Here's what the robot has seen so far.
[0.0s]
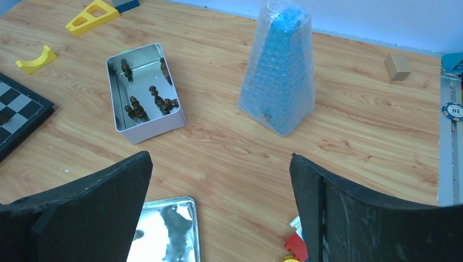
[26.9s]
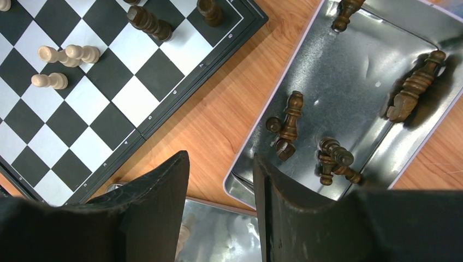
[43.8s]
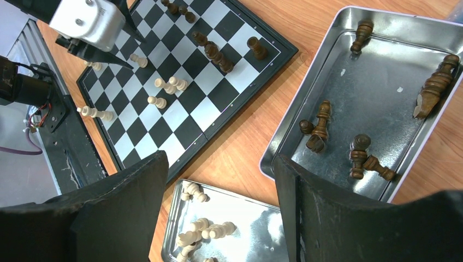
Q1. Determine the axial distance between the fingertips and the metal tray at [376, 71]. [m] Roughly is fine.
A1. 0.13

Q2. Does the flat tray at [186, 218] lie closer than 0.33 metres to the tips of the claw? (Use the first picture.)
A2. yes

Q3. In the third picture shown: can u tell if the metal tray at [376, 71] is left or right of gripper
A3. right

